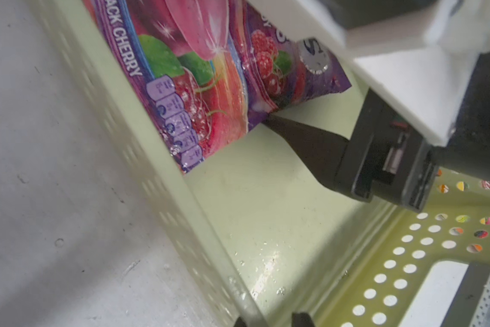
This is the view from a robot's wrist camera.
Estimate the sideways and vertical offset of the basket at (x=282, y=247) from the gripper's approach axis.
Right by 1.8 centimetres, down by 5.1 centimetres.
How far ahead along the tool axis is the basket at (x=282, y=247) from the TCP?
About 8.3 centimetres.
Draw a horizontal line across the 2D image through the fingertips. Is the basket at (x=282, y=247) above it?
Yes.
